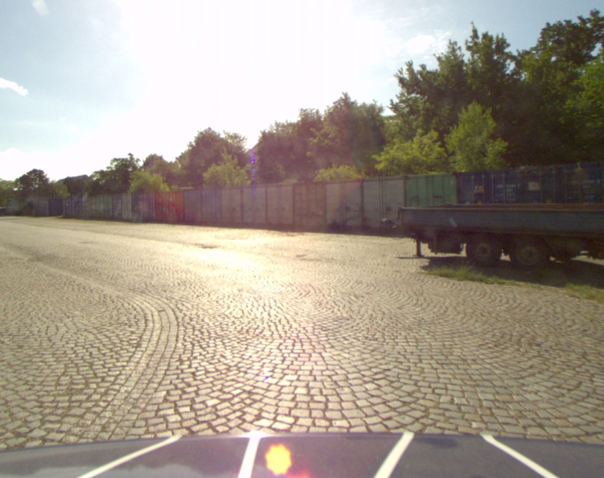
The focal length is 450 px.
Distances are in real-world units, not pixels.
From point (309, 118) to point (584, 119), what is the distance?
30.6 m

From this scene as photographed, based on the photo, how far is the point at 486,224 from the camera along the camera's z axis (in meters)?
10.7

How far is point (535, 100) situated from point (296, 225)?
2037 centimetres

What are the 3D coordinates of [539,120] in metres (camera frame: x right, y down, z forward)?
(17.10, -8.80, 34.71)

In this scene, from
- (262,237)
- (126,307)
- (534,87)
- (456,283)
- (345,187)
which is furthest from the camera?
(534,87)

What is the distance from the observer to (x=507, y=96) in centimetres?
3527

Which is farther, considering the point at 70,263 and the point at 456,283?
the point at 70,263

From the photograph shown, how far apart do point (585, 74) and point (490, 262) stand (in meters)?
38.4

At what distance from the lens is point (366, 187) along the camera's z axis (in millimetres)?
22475

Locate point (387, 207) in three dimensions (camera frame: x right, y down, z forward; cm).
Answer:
(382, -156, 2172)

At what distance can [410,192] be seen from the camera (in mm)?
20702

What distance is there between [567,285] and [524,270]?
3.80 ft

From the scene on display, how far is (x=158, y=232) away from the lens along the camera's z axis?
83.8ft

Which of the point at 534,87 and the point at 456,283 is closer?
the point at 456,283

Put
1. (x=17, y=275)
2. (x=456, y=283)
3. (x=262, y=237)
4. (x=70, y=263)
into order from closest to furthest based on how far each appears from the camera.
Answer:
(x=456, y=283), (x=17, y=275), (x=70, y=263), (x=262, y=237)

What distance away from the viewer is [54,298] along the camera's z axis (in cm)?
791

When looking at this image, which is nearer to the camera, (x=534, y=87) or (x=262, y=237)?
(x=262, y=237)

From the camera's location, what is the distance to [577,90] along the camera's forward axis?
4193 cm

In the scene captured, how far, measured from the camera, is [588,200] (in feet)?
52.6

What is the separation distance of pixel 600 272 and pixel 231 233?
1634 cm

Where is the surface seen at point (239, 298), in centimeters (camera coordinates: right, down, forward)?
(-118, 105, 811)

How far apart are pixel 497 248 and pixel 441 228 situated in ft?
4.35

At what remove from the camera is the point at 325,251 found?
1563 cm
